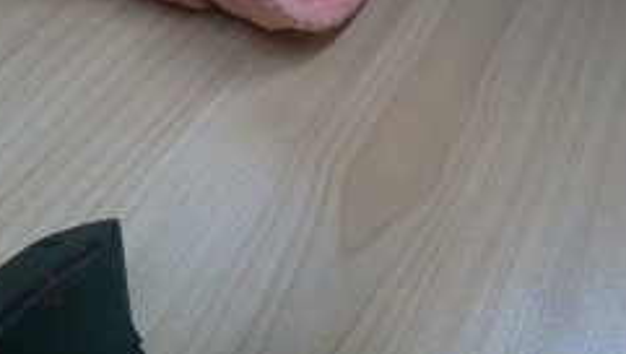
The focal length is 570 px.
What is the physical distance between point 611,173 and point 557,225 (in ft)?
0.089

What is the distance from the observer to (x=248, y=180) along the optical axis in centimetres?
14.5

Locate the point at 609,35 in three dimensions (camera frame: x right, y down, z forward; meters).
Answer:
(0.101, -0.048, 0.192)

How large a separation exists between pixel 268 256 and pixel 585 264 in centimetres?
7.6

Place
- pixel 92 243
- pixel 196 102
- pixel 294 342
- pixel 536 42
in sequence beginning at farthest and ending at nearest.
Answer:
1. pixel 536 42
2. pixel 196 102
3. pixel 294 342
4. pixel 92 243

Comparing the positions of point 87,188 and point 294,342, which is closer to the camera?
point 294,342

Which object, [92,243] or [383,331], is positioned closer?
[92,243]

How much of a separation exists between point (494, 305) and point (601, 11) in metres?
0.133

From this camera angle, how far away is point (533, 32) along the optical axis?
0.625 feet

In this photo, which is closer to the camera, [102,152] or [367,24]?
[102,152]

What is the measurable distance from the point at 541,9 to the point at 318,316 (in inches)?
5.64

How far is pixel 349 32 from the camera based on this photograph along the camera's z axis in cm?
18.6

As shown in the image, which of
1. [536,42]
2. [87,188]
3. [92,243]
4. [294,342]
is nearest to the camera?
[92,243]

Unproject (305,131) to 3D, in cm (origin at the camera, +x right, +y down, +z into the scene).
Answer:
(-0.2, -1.2, 15.7)

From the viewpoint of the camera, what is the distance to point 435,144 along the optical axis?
155mm

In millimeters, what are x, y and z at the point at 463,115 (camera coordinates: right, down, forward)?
(44, -17, 163)

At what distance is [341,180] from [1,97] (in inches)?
3.80

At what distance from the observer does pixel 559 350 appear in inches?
4.58

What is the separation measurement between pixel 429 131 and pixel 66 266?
4.30 inches

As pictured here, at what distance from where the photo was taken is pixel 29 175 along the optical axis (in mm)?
144

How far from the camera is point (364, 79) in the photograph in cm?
17.2

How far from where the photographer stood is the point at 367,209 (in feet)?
0.458

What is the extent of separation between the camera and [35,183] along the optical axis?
142mm
